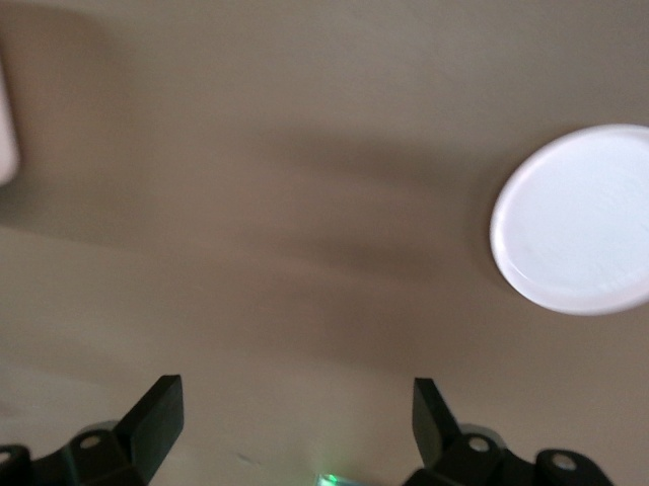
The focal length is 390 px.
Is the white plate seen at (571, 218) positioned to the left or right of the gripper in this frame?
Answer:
right
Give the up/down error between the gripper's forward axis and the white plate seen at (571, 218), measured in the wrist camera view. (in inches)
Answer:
2.4 inches up
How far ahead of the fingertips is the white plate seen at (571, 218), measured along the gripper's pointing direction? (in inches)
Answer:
8.8 inches
